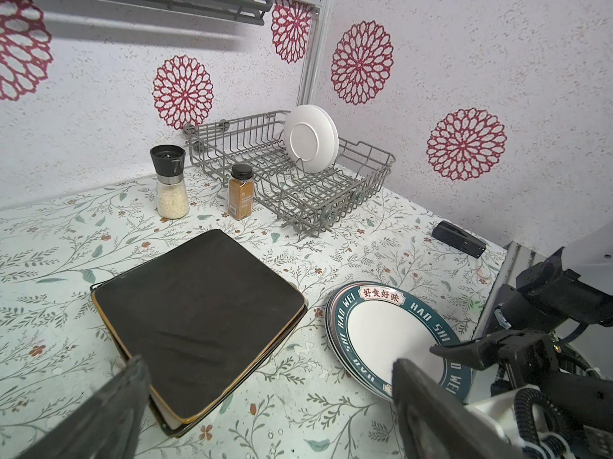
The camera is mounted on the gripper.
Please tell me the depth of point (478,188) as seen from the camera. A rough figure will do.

Point (478,188) sits about 0.75 m away.

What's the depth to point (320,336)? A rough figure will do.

The depth is 0.39 m.

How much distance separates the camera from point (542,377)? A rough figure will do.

Close to 0.26 m.

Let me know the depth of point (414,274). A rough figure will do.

Depth: 0.55 m.

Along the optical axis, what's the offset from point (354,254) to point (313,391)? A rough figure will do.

Close to -0.23 m.

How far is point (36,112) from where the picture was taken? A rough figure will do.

Point (36,112) sits about 0.43 m away.

